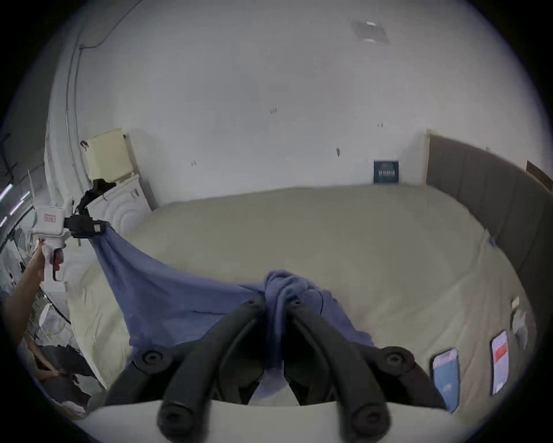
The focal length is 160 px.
Question: What's the depth to the point at (384, 132)?
Answer: 72.9 cm or so.

Question: Compare the point at (391, 136) with the point at (144, 167): which one is closer to the camera?
Answer: The point at (391, 136) is nearer the lens.

Question: Say how far the point at (243, 101) is from the point at (142, 219).
Answer: About 124.6 cm, straight-line.

Question: Guess how far the point at (412, 221) is from the lens.
Answer: The depth is 46.5 cm.

